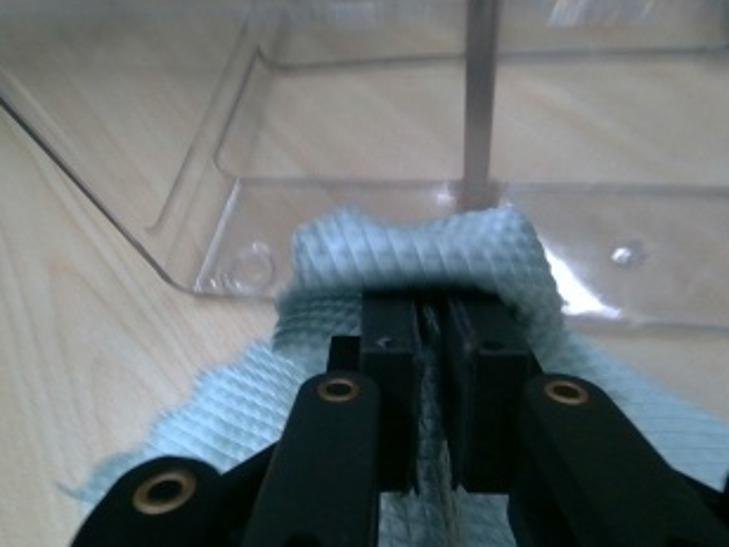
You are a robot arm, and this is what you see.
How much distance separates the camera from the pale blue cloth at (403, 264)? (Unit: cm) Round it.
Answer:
Close to 9 centimetres.
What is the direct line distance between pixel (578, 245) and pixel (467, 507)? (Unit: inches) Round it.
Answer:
The distance is about 3 inches.
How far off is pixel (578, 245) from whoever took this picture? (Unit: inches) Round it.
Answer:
5 inches or so.
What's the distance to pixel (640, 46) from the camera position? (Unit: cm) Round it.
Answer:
Around 17 centimetres.
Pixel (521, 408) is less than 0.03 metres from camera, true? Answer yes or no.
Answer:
no
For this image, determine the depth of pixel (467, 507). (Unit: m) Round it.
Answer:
About 0.08 metres from the camera.
